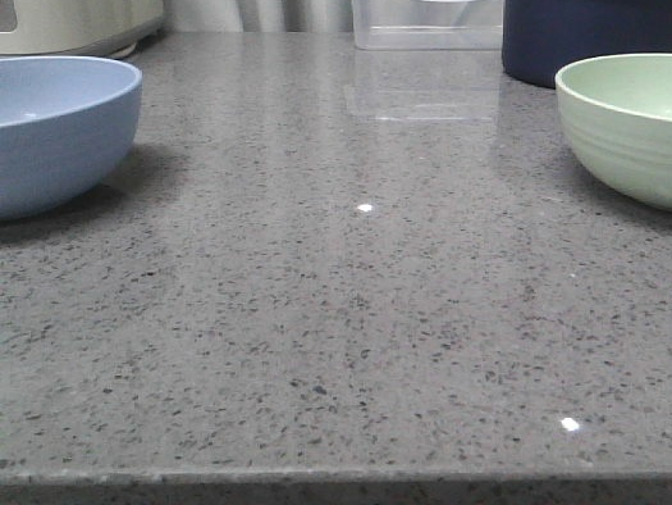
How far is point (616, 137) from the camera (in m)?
0.276
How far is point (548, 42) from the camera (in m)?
0.497
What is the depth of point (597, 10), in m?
0.473
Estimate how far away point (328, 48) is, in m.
0.778
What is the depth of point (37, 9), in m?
0.494
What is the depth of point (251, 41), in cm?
82.2
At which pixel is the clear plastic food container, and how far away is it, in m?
(437, 7), 0.817 m
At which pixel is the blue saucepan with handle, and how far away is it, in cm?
(585, 0), 47.3 cm
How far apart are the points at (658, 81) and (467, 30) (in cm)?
43.7
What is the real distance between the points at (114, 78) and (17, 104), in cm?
5.9
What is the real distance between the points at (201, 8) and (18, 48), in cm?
26.8
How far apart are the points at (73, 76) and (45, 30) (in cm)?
18.0
